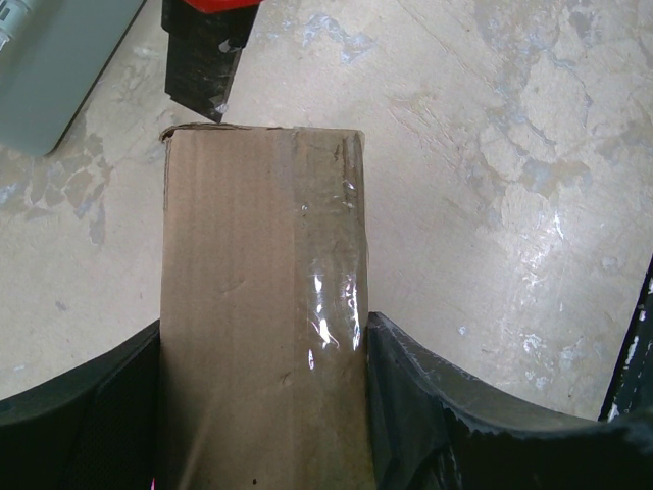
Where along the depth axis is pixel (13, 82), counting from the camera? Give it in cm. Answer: 26.6 centimeters.
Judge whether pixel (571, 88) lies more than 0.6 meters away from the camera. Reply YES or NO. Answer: NO.
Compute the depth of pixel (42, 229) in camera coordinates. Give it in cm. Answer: 32.7 centimeters.
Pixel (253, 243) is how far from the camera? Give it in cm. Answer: 12.3 centimeters.
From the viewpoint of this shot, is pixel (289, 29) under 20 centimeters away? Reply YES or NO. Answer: NO.
